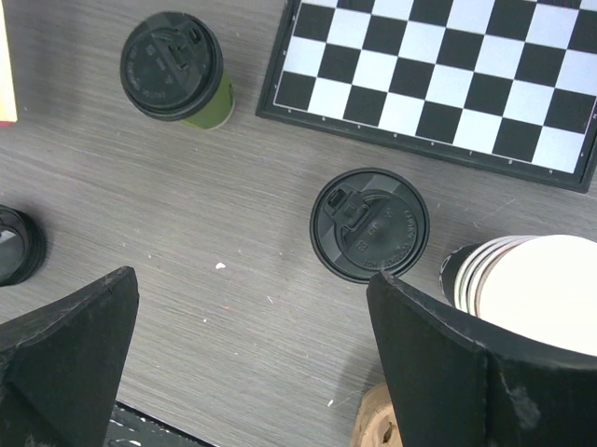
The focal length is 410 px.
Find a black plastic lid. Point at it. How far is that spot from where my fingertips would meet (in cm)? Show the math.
Where the fingertips would meet: at (251, 277), depth ≈ 14.9 cm
Black plastic lid: at (173, 60), depth ≈ 32.8 cm
Forward = object depth - fingertip depth = 32.8 - 14.9 = 17.9 cm
Right of the fingertips ≈ -6.8 cm
Down from the fingertips ≈ -15.6 cm
Total distance = sqrt(forward^2 + right^2 + down^2) = sqrt(17.9^2 + (-6.8)^2 + (-15.6)^2) = 24.7 cm
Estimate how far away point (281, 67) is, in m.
0.410
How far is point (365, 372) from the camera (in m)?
0.415
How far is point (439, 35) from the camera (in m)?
0.381
